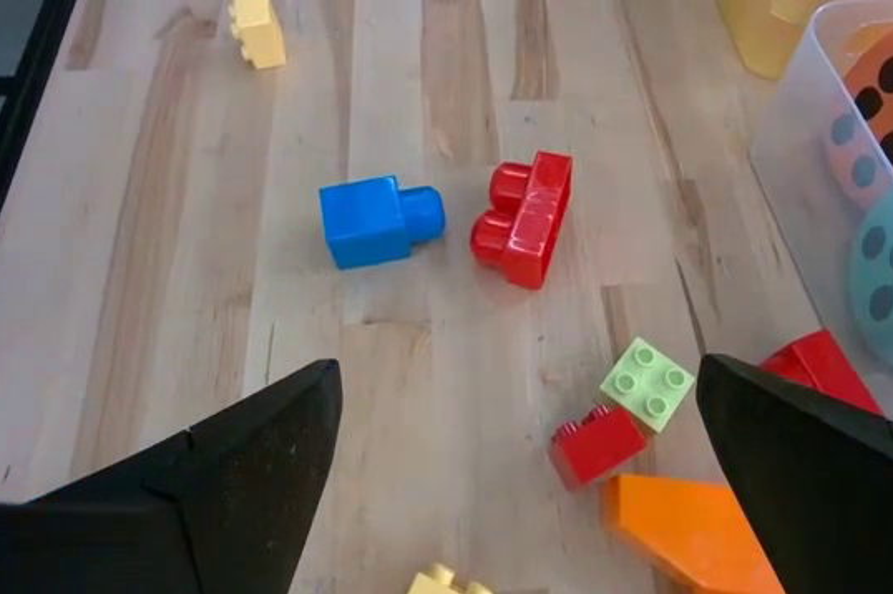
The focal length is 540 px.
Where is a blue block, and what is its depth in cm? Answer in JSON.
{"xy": [379, 218], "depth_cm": 25.7}
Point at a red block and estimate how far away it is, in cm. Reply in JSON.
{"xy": [515, 229], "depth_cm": 25.6}
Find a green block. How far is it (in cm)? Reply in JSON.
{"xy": [648, 382], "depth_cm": 23.8}
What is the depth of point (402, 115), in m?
0.325
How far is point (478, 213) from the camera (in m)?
0.297
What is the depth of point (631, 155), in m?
0.316
